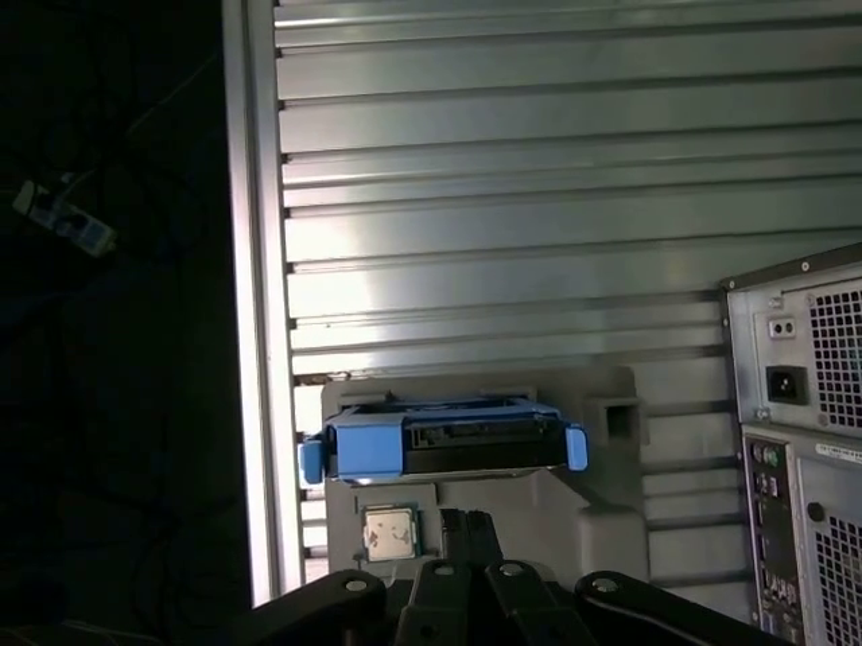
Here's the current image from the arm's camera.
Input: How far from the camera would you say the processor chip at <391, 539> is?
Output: 34.7 cm, roughly.
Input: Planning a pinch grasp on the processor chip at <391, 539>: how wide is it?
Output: Probably around 3.4 cm.
